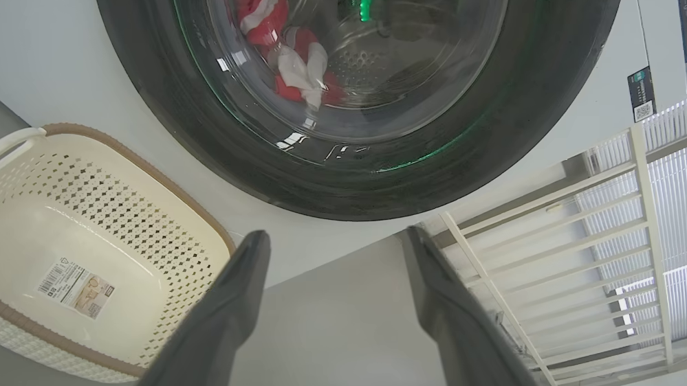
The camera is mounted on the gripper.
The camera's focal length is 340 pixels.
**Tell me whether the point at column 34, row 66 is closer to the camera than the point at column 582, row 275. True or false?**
True.

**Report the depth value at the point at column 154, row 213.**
Looks like 47.0cm.

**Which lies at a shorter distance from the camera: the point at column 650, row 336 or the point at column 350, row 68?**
That would be the point at column 350, row 68.

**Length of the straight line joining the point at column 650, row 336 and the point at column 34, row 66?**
Straight line: 275.1cm.

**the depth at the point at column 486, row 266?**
Roughly 166.5cm from the viewpoint.

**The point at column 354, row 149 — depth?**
Its depth is about 43.1cm.

